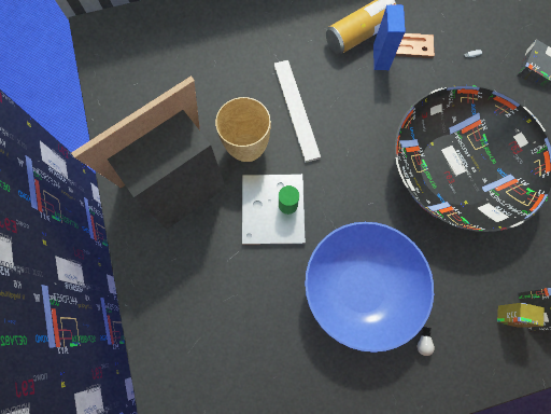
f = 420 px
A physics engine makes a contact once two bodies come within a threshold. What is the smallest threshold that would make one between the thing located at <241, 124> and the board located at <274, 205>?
23 millimeters
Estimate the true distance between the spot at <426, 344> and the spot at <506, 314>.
130 millimeters
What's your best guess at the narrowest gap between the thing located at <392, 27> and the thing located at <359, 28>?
8 millimeters
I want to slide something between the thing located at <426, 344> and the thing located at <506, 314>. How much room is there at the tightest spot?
107 millimeters
